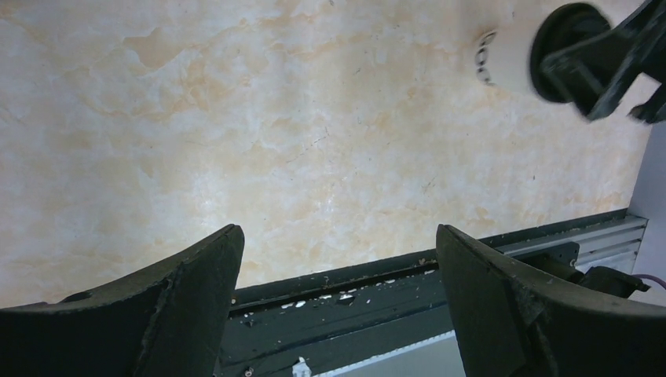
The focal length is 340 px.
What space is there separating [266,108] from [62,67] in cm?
16.1

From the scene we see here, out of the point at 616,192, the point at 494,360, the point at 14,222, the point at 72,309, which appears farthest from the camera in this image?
the point at 616,192

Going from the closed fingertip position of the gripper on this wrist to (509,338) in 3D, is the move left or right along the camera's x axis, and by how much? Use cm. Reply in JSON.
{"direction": "right", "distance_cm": 4.3}

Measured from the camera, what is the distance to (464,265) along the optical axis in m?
0.115

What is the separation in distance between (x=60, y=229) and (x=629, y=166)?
32.94 inches

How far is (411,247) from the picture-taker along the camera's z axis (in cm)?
45.6

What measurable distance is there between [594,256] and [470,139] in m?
0.422

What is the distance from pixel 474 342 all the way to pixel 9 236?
14.14 inches

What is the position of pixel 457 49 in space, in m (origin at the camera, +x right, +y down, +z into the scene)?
(0.140, -0.163, 0.396)

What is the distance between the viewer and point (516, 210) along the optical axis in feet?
1.705

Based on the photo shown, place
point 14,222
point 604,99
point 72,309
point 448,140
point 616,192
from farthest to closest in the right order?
point 616,192 → point 448,140 → point 14,222 → point 604,99 → point 72,309

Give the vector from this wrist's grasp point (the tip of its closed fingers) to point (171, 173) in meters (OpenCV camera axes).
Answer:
(-0.155, -0.033, 0.164)

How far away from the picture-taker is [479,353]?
103 mm

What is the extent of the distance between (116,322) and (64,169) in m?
0.286

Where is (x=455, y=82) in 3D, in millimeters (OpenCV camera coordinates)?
(141, -129, 408)

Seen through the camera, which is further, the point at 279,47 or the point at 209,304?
the point at 279,47

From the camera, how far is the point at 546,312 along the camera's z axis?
7.0cm

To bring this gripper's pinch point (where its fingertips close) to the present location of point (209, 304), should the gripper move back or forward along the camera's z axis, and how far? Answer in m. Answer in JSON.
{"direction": "back", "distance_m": 0.038}

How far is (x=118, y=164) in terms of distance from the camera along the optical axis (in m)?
0.294

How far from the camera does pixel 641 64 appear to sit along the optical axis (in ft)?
0.744

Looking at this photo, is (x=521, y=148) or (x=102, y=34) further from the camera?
(x=521, y=148)

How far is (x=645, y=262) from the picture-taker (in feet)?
2.286

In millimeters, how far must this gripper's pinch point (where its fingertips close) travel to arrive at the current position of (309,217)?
236

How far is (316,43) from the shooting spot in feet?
1.088

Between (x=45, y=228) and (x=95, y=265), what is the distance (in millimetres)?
50

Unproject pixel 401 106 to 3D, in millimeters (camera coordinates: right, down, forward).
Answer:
(72, -94, 389)

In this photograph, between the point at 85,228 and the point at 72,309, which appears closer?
the point at 72,309
